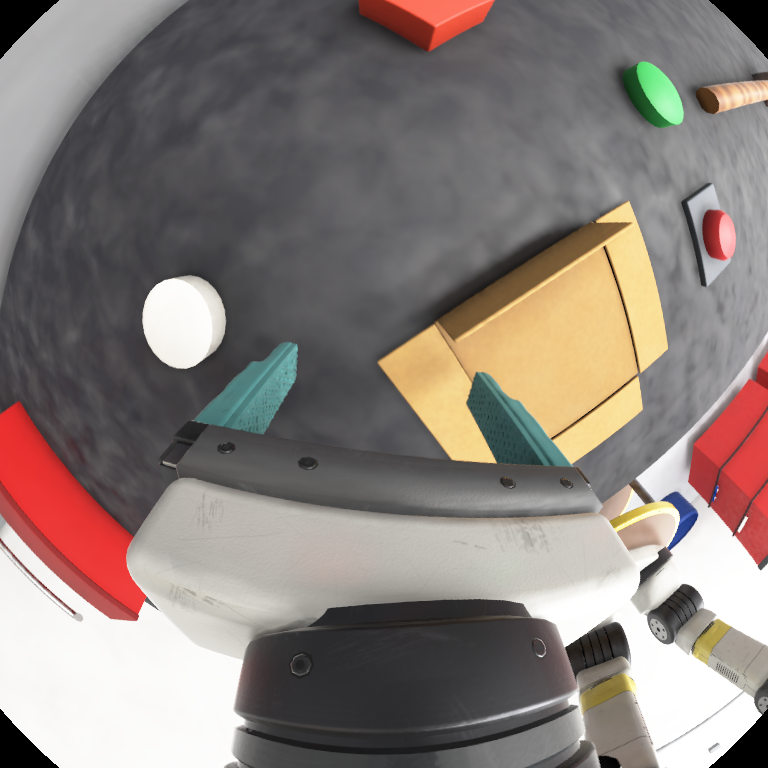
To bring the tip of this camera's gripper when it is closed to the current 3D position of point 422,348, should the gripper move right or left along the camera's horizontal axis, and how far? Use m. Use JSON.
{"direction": "right", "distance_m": 0.027}

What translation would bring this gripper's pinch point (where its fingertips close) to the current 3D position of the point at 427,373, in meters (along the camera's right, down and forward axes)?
(0.031, -0.002, 0.039)

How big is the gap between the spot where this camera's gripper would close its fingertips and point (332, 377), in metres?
0.060

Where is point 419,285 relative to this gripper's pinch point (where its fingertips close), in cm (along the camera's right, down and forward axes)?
(2.4, -6.3, 1.7)

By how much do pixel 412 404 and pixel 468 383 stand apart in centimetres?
4.7

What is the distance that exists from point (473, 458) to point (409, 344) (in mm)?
122

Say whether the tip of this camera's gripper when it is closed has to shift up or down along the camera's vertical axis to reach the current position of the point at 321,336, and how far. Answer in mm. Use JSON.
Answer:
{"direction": "up", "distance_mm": 29}

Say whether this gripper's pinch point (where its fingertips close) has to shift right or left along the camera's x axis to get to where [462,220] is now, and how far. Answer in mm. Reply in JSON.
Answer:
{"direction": "right", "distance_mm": 53}

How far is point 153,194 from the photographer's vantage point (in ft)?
0.524

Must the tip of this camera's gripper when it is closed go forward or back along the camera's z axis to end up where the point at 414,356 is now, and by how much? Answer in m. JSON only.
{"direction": "forward", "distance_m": 0.033}

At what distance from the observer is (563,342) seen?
0.716 feet

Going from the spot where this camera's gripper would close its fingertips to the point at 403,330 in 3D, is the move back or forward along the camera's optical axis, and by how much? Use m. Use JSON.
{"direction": "forward", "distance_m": 0.031}

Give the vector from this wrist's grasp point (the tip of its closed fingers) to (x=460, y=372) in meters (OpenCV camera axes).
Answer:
(0.057, -0.003, 0.039)

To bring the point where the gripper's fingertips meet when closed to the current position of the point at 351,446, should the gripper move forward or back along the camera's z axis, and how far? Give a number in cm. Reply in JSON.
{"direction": "forward", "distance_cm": 7.2}

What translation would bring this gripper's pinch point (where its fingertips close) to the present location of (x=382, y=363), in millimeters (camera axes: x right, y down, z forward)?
(-2, -9, 35)

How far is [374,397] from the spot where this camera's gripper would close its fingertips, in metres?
0.056

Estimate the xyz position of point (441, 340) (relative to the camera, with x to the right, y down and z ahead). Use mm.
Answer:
(41, -31, 214)

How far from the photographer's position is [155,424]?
247 millimetres

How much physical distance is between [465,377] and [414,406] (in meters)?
0.046

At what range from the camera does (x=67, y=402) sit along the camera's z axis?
23.5 cm
